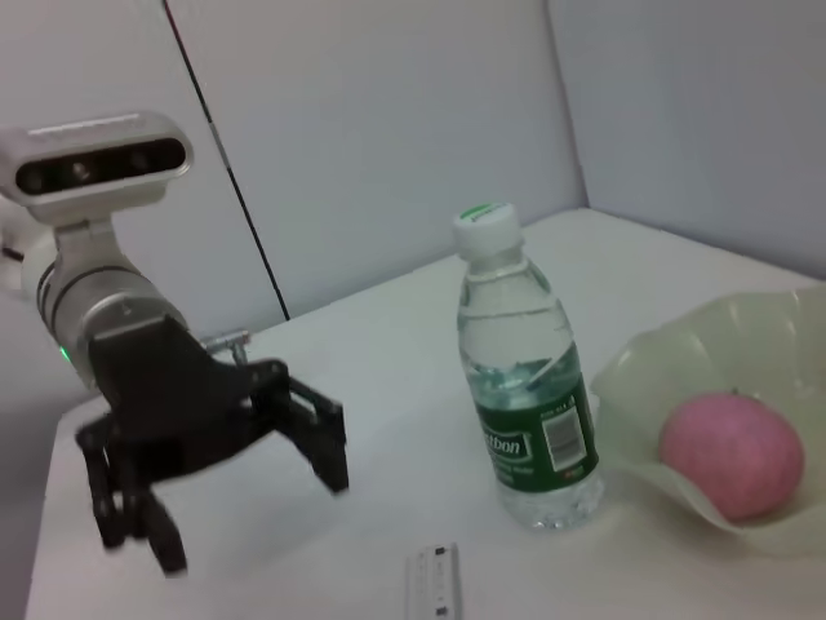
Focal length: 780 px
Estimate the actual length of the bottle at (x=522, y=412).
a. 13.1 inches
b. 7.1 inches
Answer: b
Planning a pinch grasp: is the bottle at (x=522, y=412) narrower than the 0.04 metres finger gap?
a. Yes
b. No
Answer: b
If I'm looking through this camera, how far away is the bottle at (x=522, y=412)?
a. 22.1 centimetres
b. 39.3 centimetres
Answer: b
